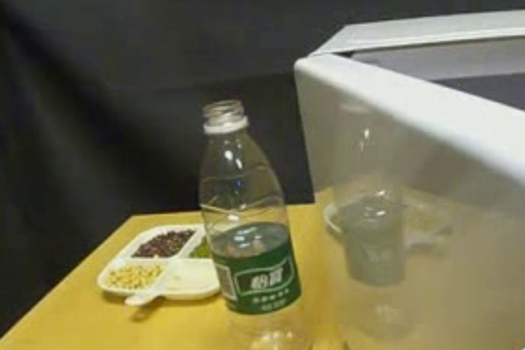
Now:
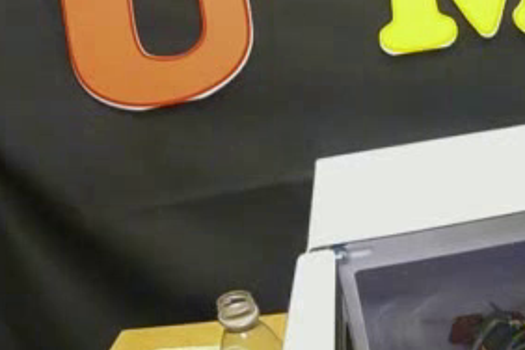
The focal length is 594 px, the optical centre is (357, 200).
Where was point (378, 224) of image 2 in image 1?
[395, 42]
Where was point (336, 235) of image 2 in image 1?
[346, 46]
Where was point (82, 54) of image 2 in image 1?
out of view
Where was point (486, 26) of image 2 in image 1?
out of view
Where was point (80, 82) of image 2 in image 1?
out of view
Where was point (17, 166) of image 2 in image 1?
[48, 47]
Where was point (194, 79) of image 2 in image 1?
out of view
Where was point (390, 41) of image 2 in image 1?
out of view
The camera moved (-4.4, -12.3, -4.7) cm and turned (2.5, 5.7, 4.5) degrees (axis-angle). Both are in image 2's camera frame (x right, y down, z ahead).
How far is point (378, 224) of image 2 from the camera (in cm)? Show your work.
In image 1: (395, 42)
Lens distortion: too large to triangulate
Depth ≈ 44.1 cm
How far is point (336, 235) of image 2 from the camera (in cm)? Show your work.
In image 1: (346, 46)
Lens distortion: too large to triangulate
Depth ≈ 43.4 cm
